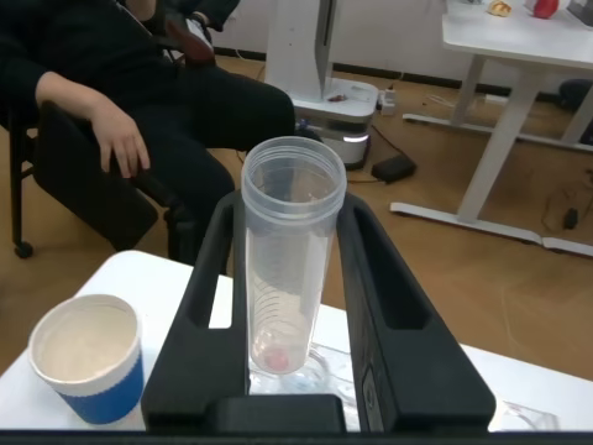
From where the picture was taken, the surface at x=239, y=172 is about 1.91 meters away.
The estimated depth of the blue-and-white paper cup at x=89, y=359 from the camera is 0.27 meters.
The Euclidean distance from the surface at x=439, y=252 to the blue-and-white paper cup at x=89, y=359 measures 1.49 meters.
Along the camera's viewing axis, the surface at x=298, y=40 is 1.71 meters out.
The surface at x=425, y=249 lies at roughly 1.59 meters from the camera.
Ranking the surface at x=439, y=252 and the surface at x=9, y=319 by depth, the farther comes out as the surface at x=439, y=252.
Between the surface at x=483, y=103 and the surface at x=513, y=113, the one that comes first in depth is the surface at x=513, y=113.
